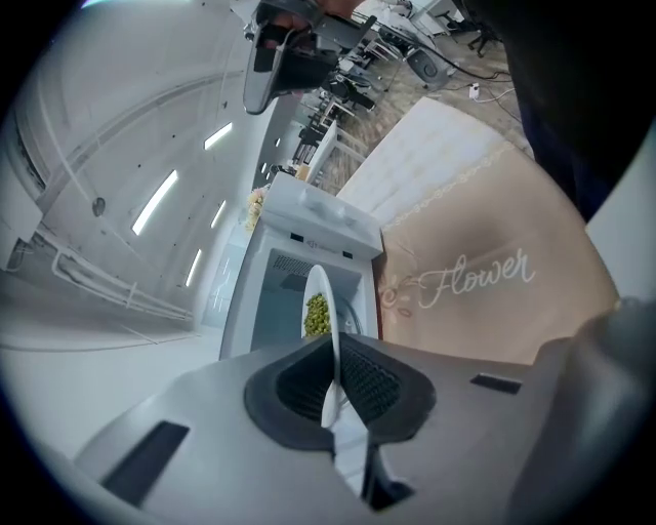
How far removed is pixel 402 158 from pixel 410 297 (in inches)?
13.89

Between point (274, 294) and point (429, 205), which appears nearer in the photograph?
point (429, 205)

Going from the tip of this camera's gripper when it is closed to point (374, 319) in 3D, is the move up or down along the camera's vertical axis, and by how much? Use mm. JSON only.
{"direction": "down", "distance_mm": 55}

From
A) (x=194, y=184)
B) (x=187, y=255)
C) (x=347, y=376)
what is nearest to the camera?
(x=347, y=376)

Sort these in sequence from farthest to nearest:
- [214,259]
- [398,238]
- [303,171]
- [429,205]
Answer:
[214,259] → [303,171] → [398,238] → [429,205]

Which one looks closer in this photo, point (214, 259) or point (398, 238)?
point (398, 238)

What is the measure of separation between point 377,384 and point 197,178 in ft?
18.305

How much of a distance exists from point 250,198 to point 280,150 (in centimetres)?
568.8

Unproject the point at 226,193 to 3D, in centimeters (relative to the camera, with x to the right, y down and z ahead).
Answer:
(-411.3, -264.6, 518.3)

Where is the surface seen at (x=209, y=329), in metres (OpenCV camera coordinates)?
(-3.717, 2.160, 3.838)

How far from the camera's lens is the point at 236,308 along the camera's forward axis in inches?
6.32

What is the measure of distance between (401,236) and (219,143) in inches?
226.54

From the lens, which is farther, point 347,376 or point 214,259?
point 214,259

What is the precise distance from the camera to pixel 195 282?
414.1 cm

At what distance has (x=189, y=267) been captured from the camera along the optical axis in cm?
404.0

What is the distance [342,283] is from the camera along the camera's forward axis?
0.306m

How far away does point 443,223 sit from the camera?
0.724 feet

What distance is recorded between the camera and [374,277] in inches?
13.17

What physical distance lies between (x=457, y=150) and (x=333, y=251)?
1.029 ft

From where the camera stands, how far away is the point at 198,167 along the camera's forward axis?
3.100m

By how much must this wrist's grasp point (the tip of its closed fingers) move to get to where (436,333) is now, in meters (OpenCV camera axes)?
(0.144, 0.053, 0.074)

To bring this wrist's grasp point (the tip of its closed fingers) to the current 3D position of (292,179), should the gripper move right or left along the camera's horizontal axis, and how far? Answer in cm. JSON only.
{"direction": "left", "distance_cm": 7.5}

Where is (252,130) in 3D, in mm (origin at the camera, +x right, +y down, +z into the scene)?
(-2336, -3917, 3581)

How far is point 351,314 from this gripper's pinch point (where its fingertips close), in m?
0.182

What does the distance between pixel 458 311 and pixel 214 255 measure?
6296mm

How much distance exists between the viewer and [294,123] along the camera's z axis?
13.121 feet

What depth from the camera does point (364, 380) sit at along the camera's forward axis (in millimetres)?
69
